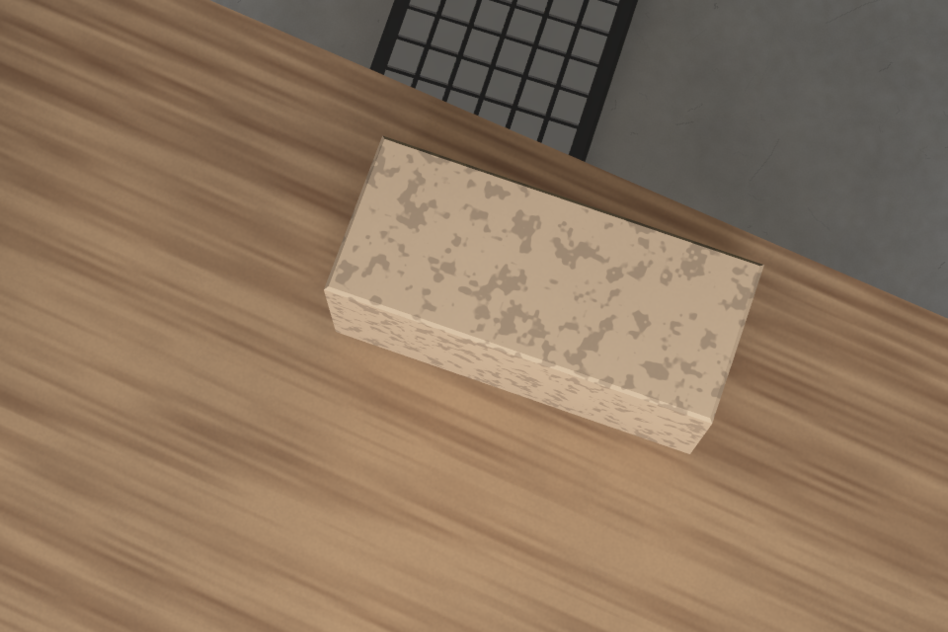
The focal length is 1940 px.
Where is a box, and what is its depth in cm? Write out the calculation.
Location: (540, 295)
Endpoints: (347, 230), (732, 361)
Span in pixels = sqrt((732 - 347)^2 + (361 - 230)^2) = 407 px
True span ≈ 8.4 cm
Distance = focal length * true span / span in pixels = 1940 * 8.4 / 407 = 40.0 cm
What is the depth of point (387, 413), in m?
0.44
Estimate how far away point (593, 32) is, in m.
1.08
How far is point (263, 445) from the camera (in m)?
0.43
